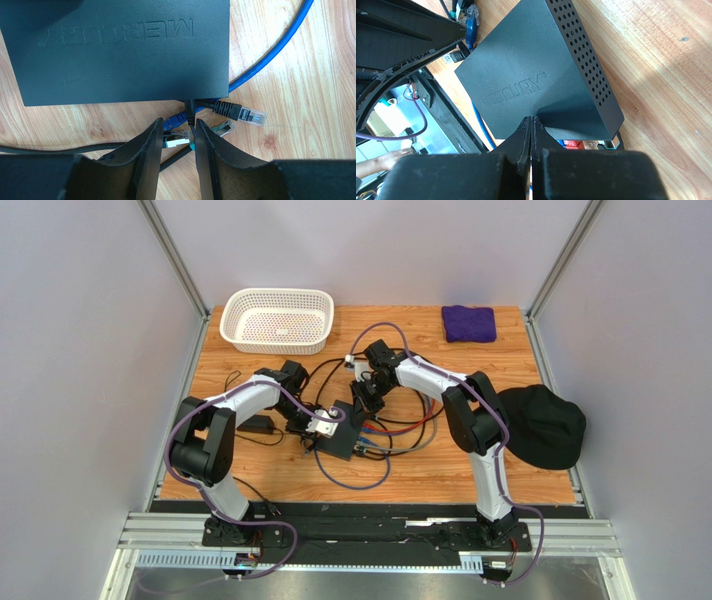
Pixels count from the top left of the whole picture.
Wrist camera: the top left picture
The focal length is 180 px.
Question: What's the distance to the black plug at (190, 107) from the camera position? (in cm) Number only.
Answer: 14.5

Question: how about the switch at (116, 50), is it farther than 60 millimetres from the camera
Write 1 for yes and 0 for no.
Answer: 1

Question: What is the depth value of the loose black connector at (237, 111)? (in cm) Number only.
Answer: 14.7

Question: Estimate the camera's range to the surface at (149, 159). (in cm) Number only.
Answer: 8.0

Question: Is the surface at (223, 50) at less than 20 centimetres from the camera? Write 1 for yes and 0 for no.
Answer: 1

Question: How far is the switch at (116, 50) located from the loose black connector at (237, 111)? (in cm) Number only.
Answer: 10.3

